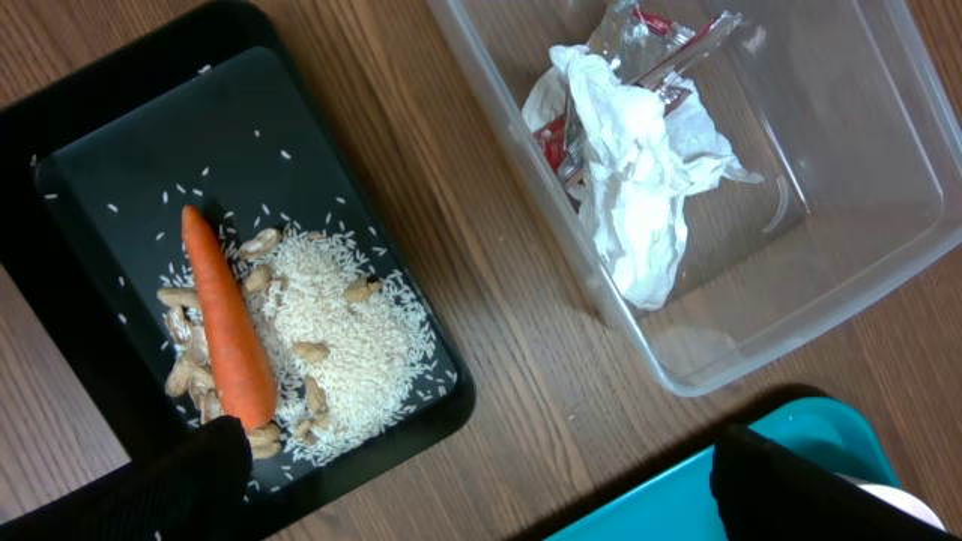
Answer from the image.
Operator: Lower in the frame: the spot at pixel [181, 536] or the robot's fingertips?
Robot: the spot at pixel [181, 536]
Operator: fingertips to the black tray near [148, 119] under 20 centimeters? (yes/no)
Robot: no
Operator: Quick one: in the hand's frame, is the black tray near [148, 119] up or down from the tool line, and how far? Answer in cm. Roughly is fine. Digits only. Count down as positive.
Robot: -3
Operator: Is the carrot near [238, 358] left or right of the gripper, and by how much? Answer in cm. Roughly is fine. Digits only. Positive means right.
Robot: -14
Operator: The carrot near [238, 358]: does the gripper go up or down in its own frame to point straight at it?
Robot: down
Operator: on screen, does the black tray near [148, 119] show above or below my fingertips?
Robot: above
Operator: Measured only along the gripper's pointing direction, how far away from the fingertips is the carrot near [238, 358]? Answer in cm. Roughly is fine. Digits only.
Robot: 16
